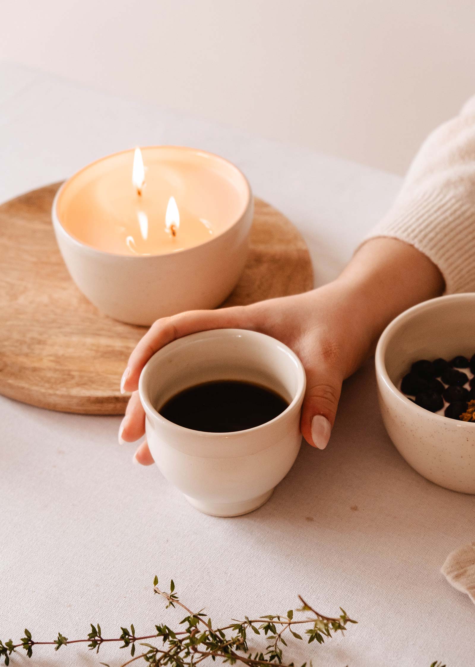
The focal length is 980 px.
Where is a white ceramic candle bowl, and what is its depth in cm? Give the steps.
Location: (170, 270)
Opposite edges: (72, 276), (252, 204)
Apparent size = sqrt((252 - 72)^2 + (276 - 204)^2) = 194 px
Real size: about 12.0 cm
Distance = focal length * real size / apparent size = 980 * 12.0 / 194 = 60.6 cm
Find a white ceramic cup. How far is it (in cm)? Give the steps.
Location: (231, 453)
Opposite edges: (219, 329), (228, 515)
Apparent size = sqrt((228 - 219)^2 + (515 - 329)^2) = 186 px
Real size: about 9.5 cm
Distance = focal length * real size / apparent size = 980 * 9.5 / 186 = 50.1 cm
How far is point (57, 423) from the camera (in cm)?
57.5
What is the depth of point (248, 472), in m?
0.48
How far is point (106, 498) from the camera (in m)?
0.53
